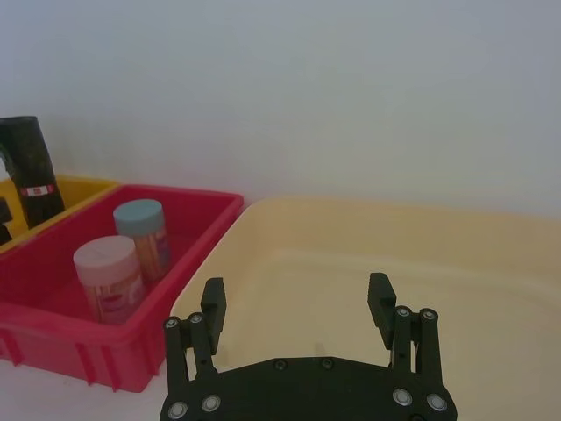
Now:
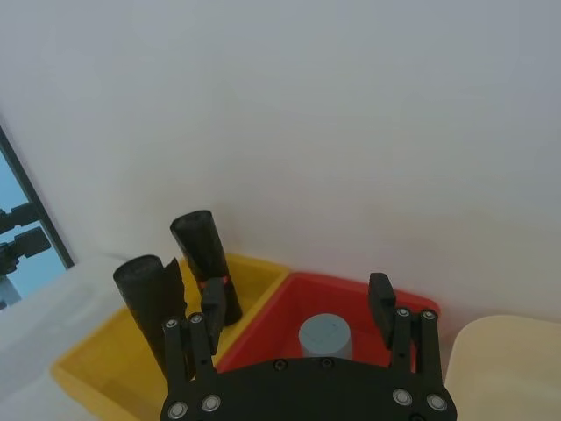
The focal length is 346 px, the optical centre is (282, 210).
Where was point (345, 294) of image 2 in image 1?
[170, 197]
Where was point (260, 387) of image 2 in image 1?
on the gripper
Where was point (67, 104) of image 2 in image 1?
out of view
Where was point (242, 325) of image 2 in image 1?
[61, 216]
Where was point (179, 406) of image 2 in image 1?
on the gripper
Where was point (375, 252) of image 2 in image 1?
[194, 155]
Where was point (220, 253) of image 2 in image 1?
[44, 157]
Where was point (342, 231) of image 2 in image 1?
[166, 138]
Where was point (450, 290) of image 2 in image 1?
[253, 184]
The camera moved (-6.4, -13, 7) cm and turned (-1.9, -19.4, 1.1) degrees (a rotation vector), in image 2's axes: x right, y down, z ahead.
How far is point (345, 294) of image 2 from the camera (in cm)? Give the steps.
Match in image 1: (170, 197)
Lens distortion: small
Without the rotation = (170, 197) rotated by (1.9, 19.4, -1.1) degrees = (290, 187)
Parallax in y = 187 - 294 = -107 px
Pixels from centre = 187 - 210 = -23 px
Depth = (focal length * move down - pixels from centre * move ahead) / parallax = (346 * (-13) - (-23) * 7) / (-107) = (-4498 - (-161)) / (-107) = -4337 / (-107) = 40.5 cm
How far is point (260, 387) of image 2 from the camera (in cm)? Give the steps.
Match in image 1: it moves with the camera, so can't triangulate
Estimated depth ~ 10.3 cm
